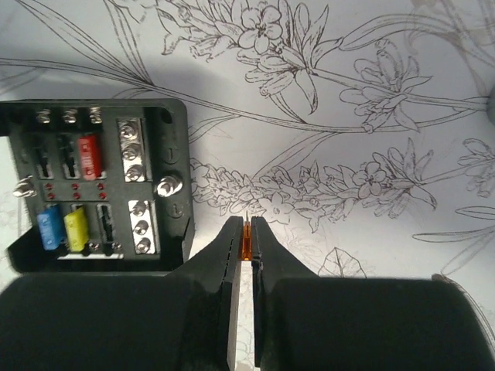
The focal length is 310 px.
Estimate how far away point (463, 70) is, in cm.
15.7
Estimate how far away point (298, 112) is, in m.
0.162
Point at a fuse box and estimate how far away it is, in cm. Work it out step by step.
Location: (102, 165)
Opposite edges: (13, 186), (191, 185)
Size in the image = √((191 − 13)² + (186 − 185)²) = 178 px
Physical size ≈ 8.8 cm
Depth = focal length × physical size / size in the image = 310 × 8.8 / 178 = 15.3 cm
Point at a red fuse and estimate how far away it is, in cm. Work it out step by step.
Location: (88, 146)
Opposite edges: (87, 136), (93, 179)
Size in the image = √((93 − 87)² + (179 − 136)²) = 43 px
Physical size ≈ 1.9 cm
Depth = focal length × physical size / size in the image = 310 × 1.9 / 43 = 13.7 cm
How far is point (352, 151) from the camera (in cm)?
17.0
